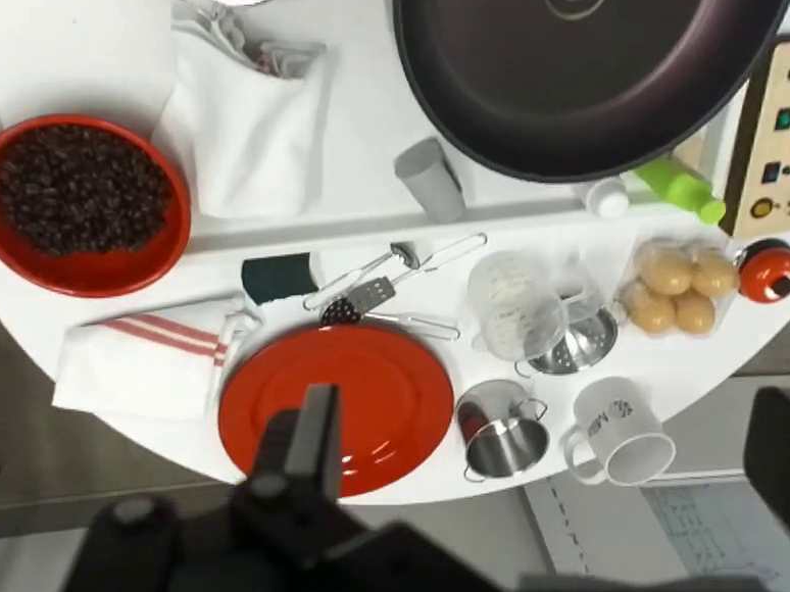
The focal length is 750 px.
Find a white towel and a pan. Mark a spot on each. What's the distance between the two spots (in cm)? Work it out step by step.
White towel: pixel (142, 362), depth ≈ 71.1 cm
Pan: pixel (578, 56), depth ≈ 63.0 cm
Difference across the image ≈ 47.3 cm
Depth difference = 71.1 - 63.0 = 8.1 cm
Straight-line distance = √(difference across the image² + depth difference²) = √(47.3² + 8.1²) = 48.0 cm
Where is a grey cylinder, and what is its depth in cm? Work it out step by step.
Location: (424, 170)
Opposite edges: (411, 147), (449, 223)
Apparent size = √((449 - 411)² + (223 - 147)²) = 85 px
Actual size ≈ 7.4 cm
Distance = focal length · actual size / apparent size = 750 · 7.4 / 85 = 65.3 cm
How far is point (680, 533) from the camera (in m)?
1.577
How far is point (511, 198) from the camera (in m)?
0.699
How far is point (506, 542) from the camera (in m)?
1.582
